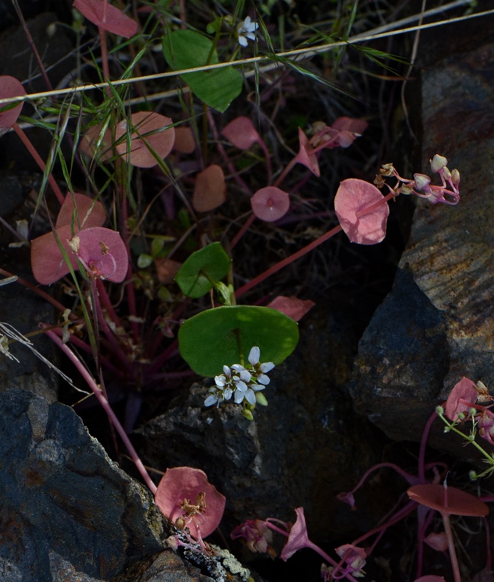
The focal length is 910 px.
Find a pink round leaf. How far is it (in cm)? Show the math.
Location: (189, 491)
Edge pixels: (163, 475), (219, 521)
Apparent size = √((219 - 163)² + (521 - 475)²) = 72 px
Real size ≈ 2.4 cm
Depth = focal length × real size / apparent size = 910 × 2.4 / 72 = 30.3 cm
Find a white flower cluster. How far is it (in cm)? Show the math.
Location: (241, 382)
Edge pixels: (204, 404), (272, 362)
Apparent size = √((272 - 204)² + (404 - 362)²) = 80 px
Real size ≈ 2.6 cm
Depth = focal length × real size / apparent size = 910 × 2.6 / 80 = 29.6 cm
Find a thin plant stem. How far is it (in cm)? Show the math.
Location: (106, 409)
Edge pixels: (48, 330), (155, 493)
Apparent size = √((155 - 48)² + (493 - 330)²) = 195 px
Real size ≈ 6.7 cm
Depth = focal length × real size / apparent size = 910 × 6.7 / 195 = 31.3 cm
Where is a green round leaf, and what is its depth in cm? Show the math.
Location: (223, 334)
Edge pixels: (179, 344), (298, 328)
Apparent size = √((298 - 179)² + (344 - 328)²) = 120 px
Real size ≈ 4.1 cm
Depth = focal length × real size / apparent size = 910 × 4.1 / 120 = 31.1 cm
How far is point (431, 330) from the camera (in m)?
0.32
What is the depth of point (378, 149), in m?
0.41
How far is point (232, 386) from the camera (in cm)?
29.6
